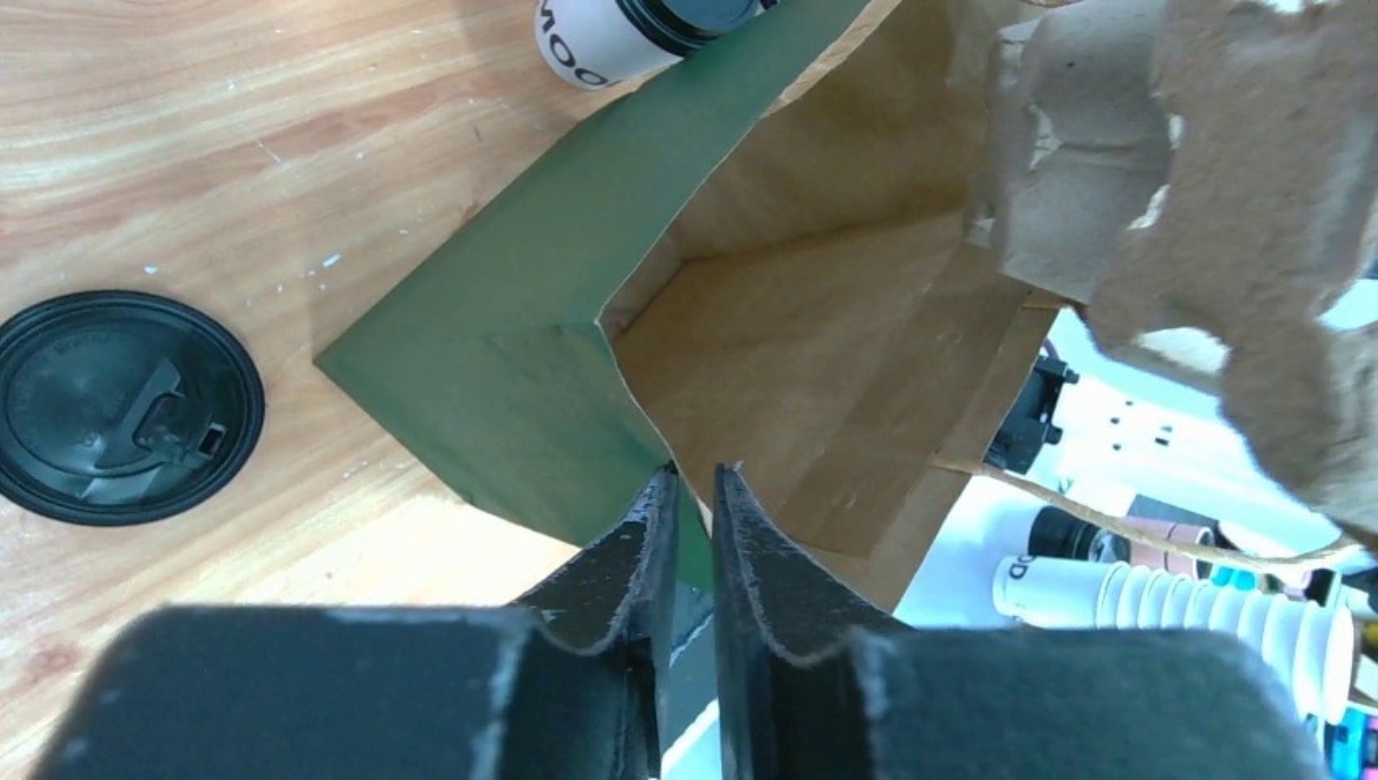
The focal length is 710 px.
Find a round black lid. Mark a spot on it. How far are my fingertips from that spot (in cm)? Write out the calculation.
Where the fingertips would meet: pixel (695, 479), depth ~ 14.9 cm
Round black lid: pixel (130, 385), depth ~ 27.9 cm
Forward = object depth - fingertip depth = 27.9 - 14.9 = 13.0 cm
Right of the fingertips ~ -22.8 cm
Down from the fingertips ~ -2.2 cm
Distance = sqrt(forward**2 + right**2 + down**2) = sqrt(13.0**2 + (-22.8)**2 + (-2.2)**2) = 26.3 cm
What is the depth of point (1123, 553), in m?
0.741
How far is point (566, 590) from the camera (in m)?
0.082
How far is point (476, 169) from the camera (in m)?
0.381
